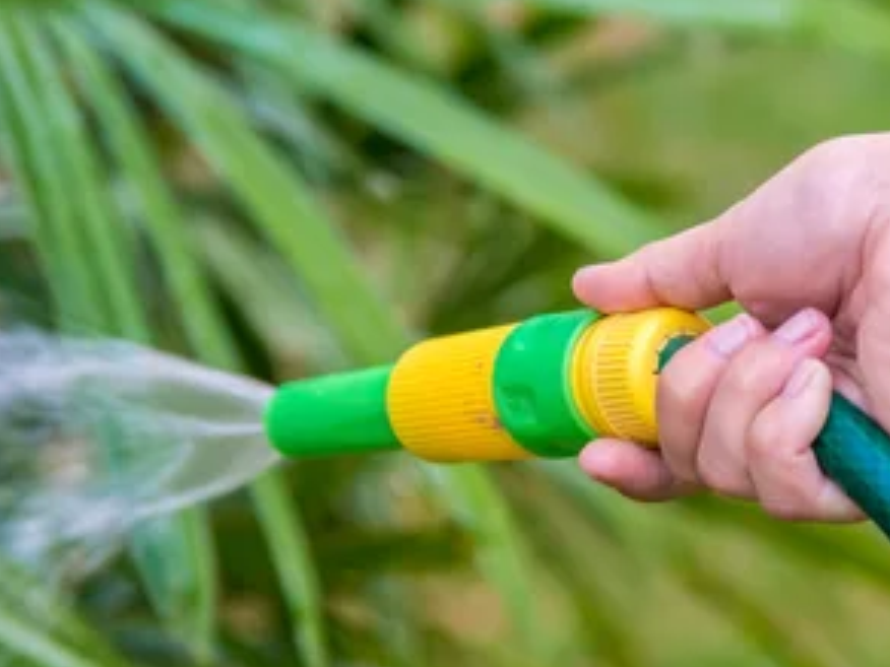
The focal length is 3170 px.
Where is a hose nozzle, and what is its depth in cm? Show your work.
Position in the image: (492, 391)
Edge pixels: (266, 427), (705, 330)
Apparent span = sqrt((705 - 266)^2 + (427 - 330)^2) = 450 px
Actual span ≈ 11.4 cm
Depth = focal length * actual span / apparent span = 3170 * 11.4 / 450 = 80.3 cm
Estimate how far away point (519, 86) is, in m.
1.274
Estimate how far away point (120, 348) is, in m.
1.019
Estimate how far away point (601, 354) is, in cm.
79.3
